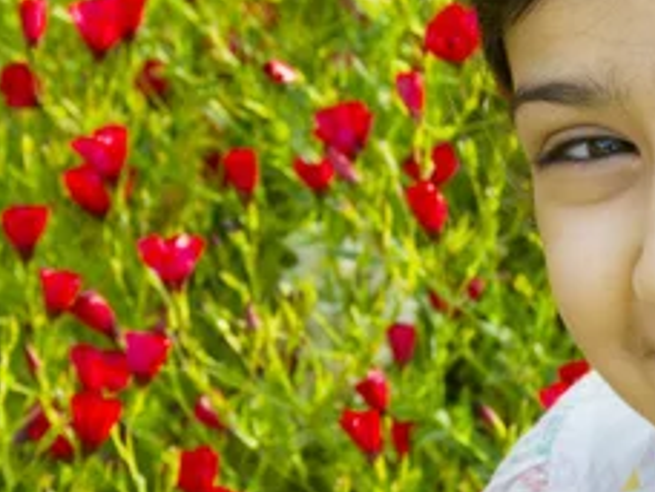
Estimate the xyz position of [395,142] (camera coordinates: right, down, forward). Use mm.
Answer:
(61, -94, 2500)

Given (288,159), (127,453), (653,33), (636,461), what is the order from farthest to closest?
1. (288,159)
2. (127,453)
3. (636,461)
4. (653,33)

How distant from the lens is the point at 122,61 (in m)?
2.54

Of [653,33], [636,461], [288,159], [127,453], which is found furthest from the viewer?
[288,159]

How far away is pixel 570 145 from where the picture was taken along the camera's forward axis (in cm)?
141

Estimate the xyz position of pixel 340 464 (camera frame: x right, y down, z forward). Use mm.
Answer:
(11, 176, 2228)

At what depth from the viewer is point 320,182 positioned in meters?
2.24

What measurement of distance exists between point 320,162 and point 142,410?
0.25 meters

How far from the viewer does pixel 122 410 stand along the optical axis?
84.6 inches

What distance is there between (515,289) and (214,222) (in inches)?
16.3

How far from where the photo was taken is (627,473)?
68.4 inches

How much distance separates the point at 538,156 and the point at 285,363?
92cm

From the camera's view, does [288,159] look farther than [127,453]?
Yes

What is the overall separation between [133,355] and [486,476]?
1.16ft

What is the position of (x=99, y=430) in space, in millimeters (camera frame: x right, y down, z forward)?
(-166, 134, 2022)

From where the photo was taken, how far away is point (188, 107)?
2.61m

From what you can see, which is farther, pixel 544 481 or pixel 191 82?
pixel 191 82

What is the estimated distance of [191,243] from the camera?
2.15m

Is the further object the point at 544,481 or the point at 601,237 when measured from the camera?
the point at 544,481

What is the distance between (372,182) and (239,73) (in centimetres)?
23

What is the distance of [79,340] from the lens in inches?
98.7

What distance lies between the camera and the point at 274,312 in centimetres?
259

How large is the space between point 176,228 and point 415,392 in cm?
38
